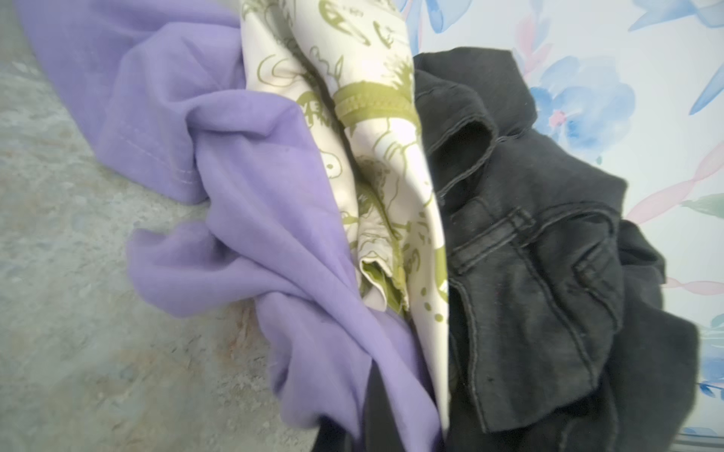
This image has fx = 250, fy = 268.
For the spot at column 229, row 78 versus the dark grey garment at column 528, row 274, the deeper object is the spot at column 229, row 78.
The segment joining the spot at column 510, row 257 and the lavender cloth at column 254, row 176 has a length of 13.4cm.
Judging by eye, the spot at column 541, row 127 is 39.1cm from the camera.
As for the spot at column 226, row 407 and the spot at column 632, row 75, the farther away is the spot at column 632, row 75.
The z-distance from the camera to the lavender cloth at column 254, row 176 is 12.0cm.
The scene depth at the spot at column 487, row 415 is 12.1cm.
